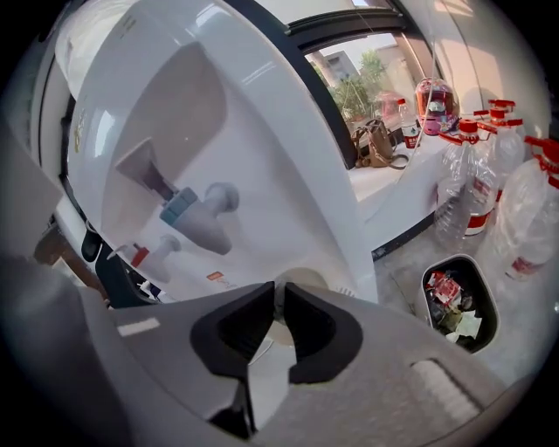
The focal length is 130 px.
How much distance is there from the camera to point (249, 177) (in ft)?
0.318

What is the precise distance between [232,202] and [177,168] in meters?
0.057

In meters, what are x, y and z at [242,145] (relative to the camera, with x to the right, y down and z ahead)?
(-0.026, -0.054, 0.085)

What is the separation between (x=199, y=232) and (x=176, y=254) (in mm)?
108

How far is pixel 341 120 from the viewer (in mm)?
451

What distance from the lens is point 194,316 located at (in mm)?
46

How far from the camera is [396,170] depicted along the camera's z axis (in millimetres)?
367

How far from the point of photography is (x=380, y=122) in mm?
370

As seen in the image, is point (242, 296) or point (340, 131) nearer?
point (242, 296)

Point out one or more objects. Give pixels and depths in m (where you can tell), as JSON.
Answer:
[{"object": "cream paper cup", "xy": [295, 281]}, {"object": "red tap", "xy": [143, 252]}, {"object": "blue tap", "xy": [196, 205], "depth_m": 0.068}]

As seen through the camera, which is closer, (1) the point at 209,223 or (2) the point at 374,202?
(1) the point at 209,223

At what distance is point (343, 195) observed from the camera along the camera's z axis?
0.080m

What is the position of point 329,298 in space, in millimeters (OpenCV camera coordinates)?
(32, 49, 74)

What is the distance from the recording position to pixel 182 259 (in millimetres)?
153

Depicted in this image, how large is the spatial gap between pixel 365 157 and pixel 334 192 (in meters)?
0.659

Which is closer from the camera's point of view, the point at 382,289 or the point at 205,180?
the point at 205,180

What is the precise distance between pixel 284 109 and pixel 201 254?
0.558ft

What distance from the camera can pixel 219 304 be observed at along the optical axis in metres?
0.061
